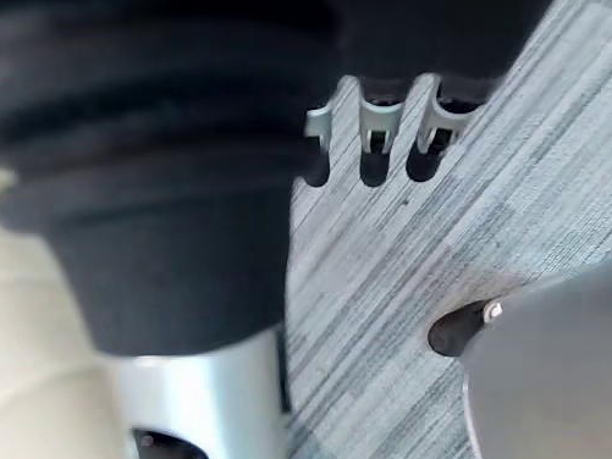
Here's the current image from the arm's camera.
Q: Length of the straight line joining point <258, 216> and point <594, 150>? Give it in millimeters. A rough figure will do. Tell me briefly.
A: It's about 652 mm.
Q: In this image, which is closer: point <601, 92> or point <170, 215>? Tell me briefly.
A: The nearer one is point <170, 215>.
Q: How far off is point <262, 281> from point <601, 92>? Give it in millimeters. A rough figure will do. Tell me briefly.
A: That's roughly 696 mm.
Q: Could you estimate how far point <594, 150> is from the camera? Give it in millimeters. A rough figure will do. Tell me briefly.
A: Close to 537 mm.
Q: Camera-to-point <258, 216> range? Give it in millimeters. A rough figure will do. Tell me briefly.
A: Its depth is about 61 mm.
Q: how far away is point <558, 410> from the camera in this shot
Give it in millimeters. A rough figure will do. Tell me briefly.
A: The depth is 86 mm.
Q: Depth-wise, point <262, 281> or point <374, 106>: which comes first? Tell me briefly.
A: Point <262, 281>, by the look of it.
